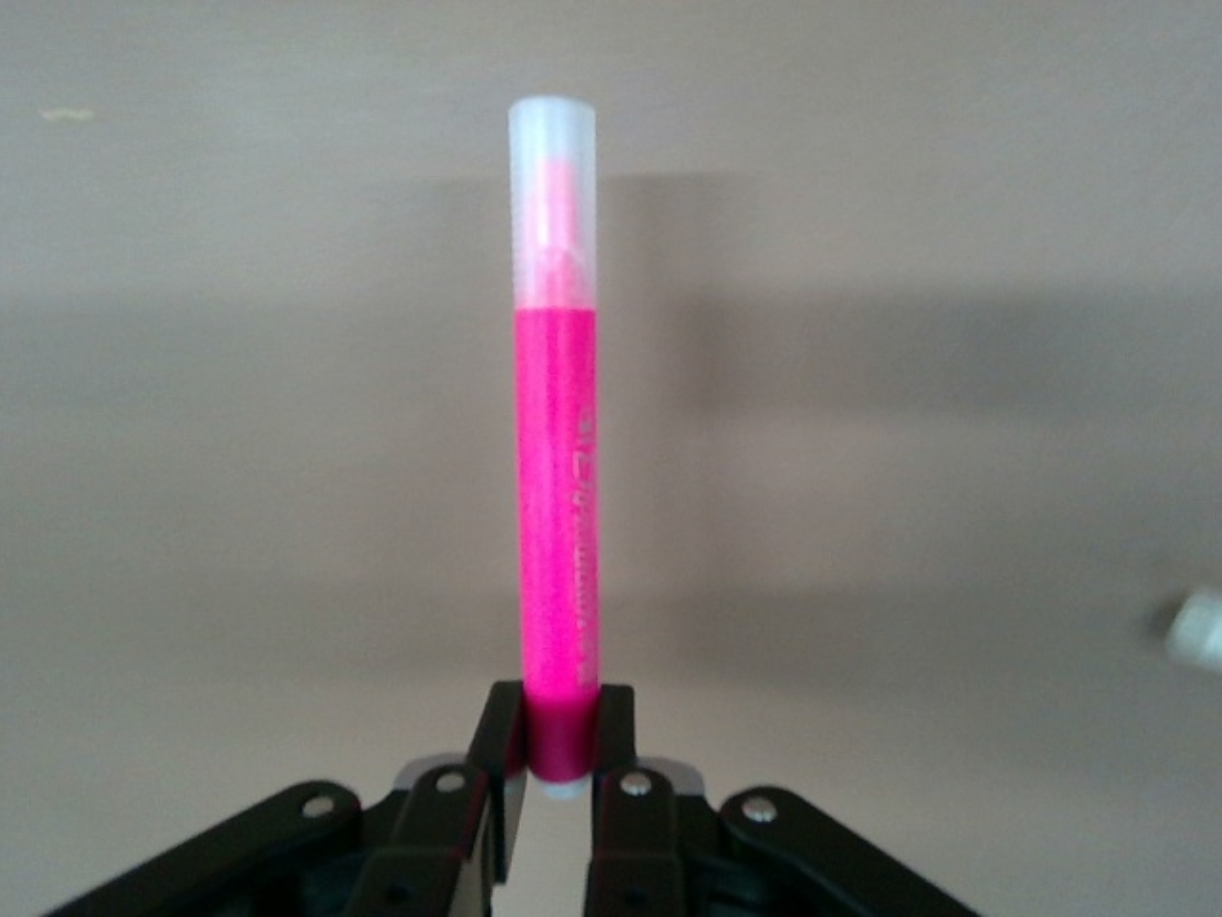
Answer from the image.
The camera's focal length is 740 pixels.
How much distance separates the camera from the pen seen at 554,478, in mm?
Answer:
About 137 millimetres from the camera.
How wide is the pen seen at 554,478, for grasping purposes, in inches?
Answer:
I'd put it at 0.6 inches.
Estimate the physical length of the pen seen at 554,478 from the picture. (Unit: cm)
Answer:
About 12.8 centimetres.
